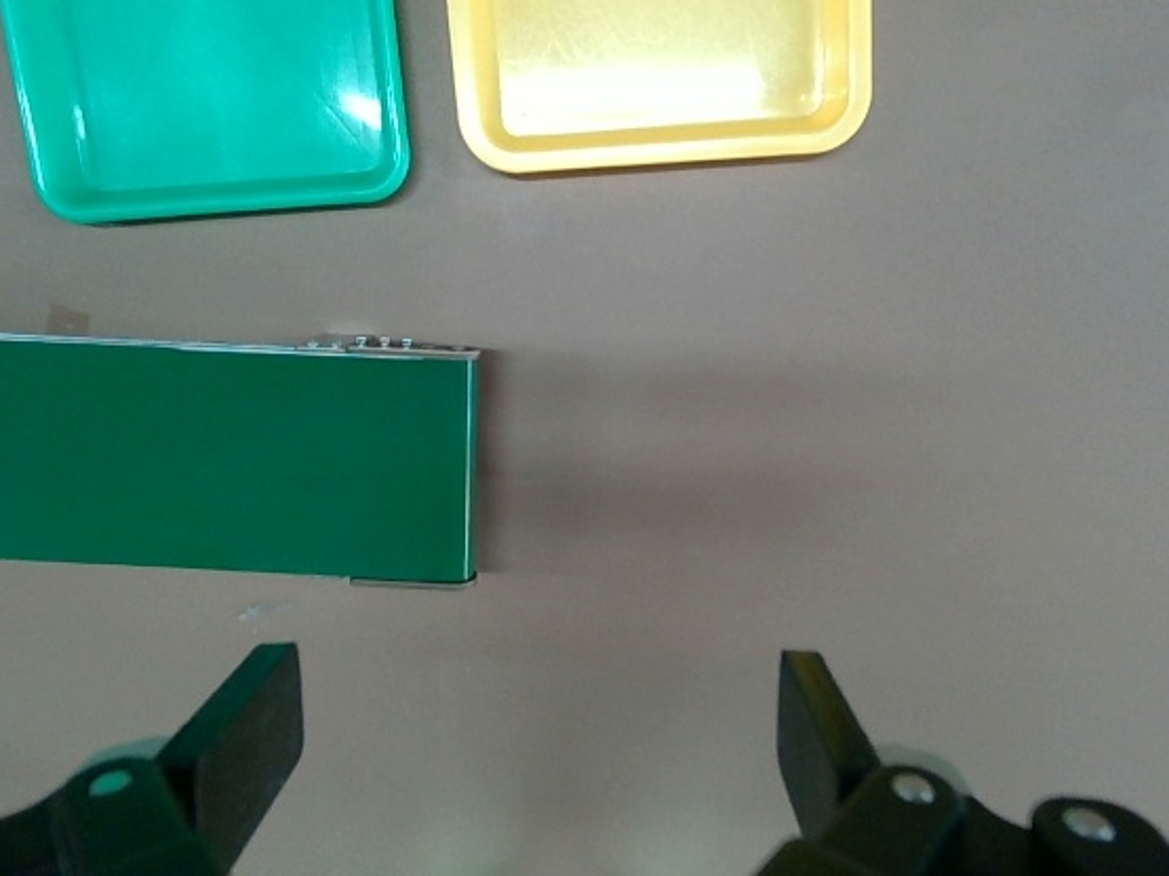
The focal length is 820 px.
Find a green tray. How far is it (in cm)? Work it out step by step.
Position in the image: (201, 11)
Edge pixels: (9, 46), (393, 18)
Size in the image = √((393 - 9)² + (46 - 18)²) = 385 px
True size ≈ 24.9 cm
Depth = focal length × true size / size in the image = 820 × 24.9 / 385 = 53.0 cm
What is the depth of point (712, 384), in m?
0.577
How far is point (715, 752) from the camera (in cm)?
63.2
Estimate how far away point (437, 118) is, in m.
0.545
